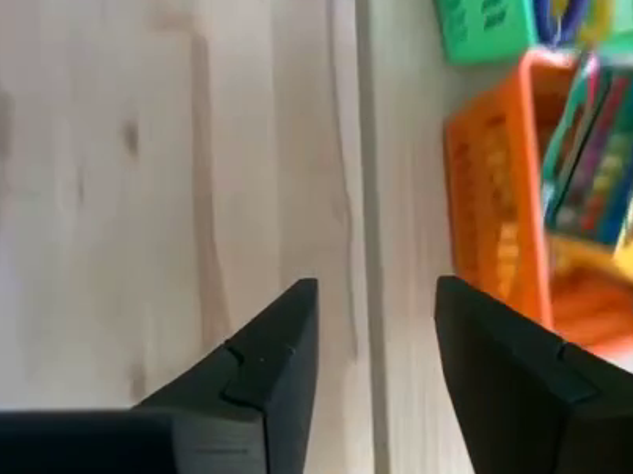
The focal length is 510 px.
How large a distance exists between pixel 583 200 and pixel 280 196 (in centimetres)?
20.5

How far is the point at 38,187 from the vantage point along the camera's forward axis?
283 mm

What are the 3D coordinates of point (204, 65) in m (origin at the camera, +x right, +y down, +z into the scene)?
(-0.071, -0.110, 0.326)

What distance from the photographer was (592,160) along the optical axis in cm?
18.5

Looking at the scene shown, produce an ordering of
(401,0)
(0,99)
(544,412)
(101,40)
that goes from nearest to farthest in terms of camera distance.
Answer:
(544,412)
(401,0)
(0,99)
(101,40)

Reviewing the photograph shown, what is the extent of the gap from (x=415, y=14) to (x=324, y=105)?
149 millimetres

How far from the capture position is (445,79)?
227 mm

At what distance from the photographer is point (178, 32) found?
0.32 m

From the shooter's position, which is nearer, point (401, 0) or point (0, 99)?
point (401, 0)

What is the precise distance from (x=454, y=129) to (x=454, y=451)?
0.14 meters

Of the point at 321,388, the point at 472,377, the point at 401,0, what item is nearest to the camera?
the point at 472,377

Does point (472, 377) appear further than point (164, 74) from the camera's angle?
No

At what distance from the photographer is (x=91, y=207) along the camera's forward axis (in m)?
0.29

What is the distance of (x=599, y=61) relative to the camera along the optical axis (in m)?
0.19

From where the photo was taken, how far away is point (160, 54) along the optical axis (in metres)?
0.31

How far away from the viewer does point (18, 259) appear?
0.28 m

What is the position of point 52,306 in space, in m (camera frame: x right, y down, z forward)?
(-0.143, 0.038, 0.285)

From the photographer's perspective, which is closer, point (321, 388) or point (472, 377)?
point (472, 377)

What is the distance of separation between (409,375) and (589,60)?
0.14 metres

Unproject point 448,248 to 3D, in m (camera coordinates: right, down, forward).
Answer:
(0.059, 0.005, 0.225)

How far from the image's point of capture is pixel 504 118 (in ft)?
0.60

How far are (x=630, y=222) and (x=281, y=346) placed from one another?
0.16 metres

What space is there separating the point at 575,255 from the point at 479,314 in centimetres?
12.8
